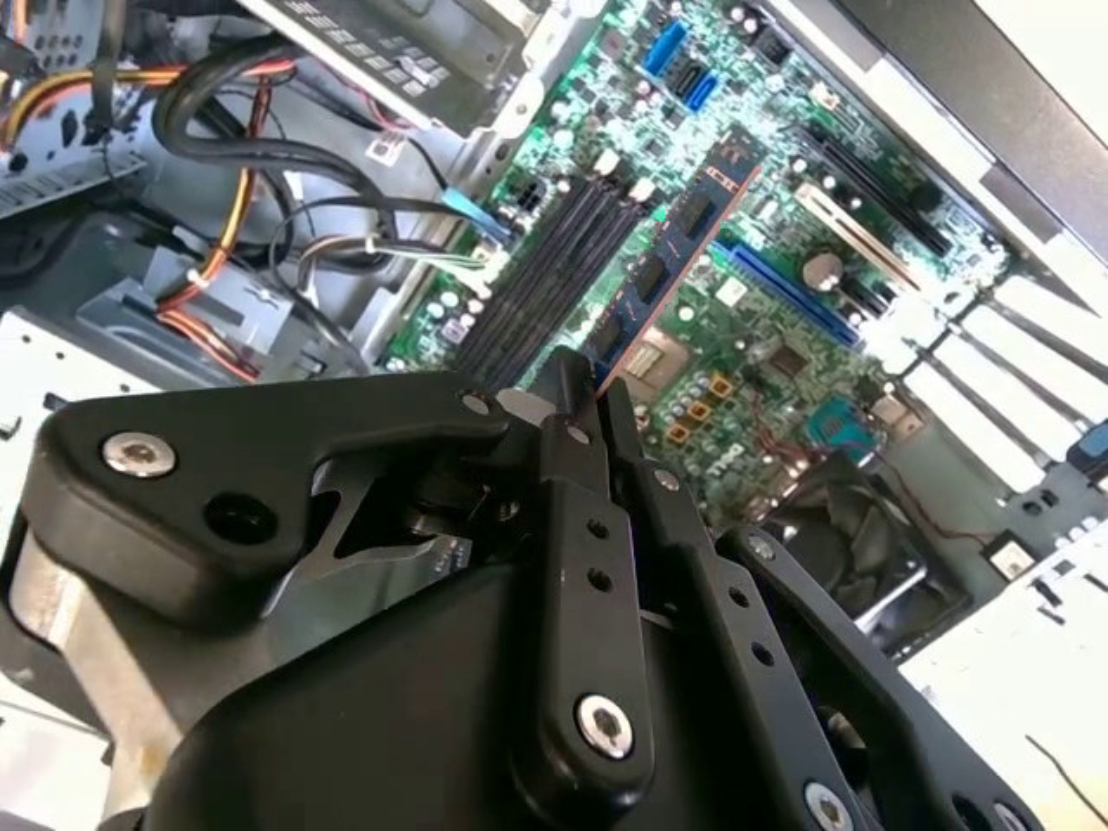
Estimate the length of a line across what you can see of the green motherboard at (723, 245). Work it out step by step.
Actual size: about 23.7 cm
Endpoints: (561, 81), (873, 398)
Apparent size = sqrt((873 - 561)^2 + (398 - 81)^2) = 445 px
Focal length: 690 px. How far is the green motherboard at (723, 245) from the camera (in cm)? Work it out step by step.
Distance = focal length * actual size / apparent size = 690 * 23.7 / 445 = 36.7 cm
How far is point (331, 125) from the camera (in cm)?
32.9
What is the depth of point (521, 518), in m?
0.106
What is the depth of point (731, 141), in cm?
32.4
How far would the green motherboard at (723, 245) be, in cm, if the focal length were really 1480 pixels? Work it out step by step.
Distance = focal length * actual size / apparent size = 1480 * 23.7 / 445 = 78.8 cm
